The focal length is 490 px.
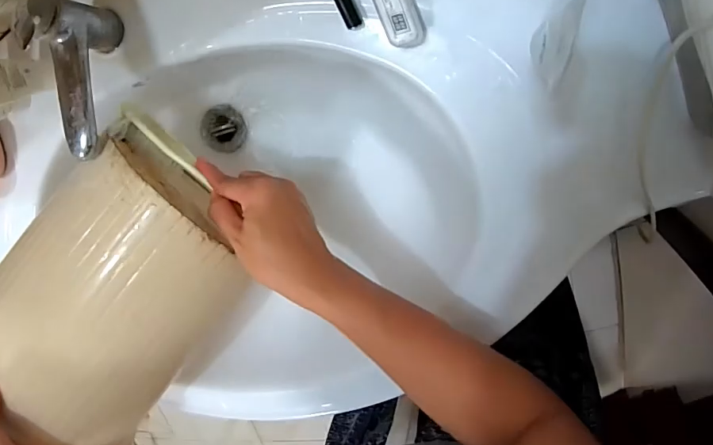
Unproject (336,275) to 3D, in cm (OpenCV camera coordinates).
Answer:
(-1.5, 4.1, 37.1)

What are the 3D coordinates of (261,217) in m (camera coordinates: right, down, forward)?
(-0.071, -0.004, 0.358)

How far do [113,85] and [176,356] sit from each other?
0.276m

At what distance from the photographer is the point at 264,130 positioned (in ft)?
1.822

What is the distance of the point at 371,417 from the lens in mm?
596

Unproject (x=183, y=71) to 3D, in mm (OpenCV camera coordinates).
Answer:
(-205, -188, 547)

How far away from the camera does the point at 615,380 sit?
1.331 m

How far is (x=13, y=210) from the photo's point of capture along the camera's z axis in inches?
21.17

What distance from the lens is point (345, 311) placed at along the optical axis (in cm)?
35.8

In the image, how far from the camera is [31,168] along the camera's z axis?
511 mm

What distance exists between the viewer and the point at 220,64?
21.06 inches

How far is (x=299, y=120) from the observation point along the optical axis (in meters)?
0.533

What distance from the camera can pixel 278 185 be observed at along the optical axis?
0.372 meters
